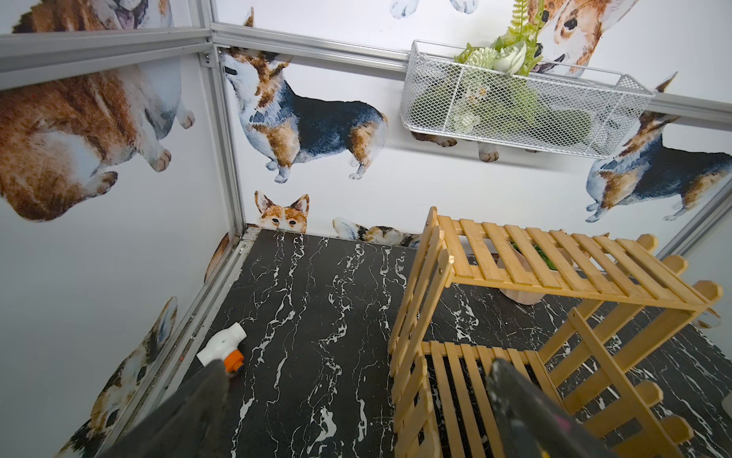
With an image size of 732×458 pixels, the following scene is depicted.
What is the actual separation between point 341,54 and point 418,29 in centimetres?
15.0

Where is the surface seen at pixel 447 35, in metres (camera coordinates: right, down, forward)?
(0.150, -0.338, 0.491)

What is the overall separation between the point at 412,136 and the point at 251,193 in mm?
422

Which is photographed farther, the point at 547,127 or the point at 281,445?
the point at 547,127

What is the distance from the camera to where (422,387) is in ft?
1.040

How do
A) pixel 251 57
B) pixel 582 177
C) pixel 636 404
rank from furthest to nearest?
1. pixel 582 177
2. pixel 251 57
3. pixel 636 404

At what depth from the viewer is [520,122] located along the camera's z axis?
462mm

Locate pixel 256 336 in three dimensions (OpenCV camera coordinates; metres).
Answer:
(-0.199, 0.182, 0.481)

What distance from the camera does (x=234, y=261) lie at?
624 mm

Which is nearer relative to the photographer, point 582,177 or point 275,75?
point 275,75

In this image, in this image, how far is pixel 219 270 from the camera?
618 mm

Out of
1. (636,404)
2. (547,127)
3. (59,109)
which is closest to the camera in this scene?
(59,109)

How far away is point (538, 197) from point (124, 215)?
841 mm

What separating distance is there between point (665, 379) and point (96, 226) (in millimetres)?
991

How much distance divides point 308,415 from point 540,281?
36.2 centimetres

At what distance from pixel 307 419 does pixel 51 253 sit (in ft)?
1.199

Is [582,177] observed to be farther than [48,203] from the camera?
Yes

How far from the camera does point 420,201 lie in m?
0.690

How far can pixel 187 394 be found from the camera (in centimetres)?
7.4

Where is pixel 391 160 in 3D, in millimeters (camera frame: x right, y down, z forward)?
(59, -154, 629)

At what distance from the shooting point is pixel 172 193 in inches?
17.67

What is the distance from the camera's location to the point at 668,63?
523 millimetres

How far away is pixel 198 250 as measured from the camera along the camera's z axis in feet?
1.823
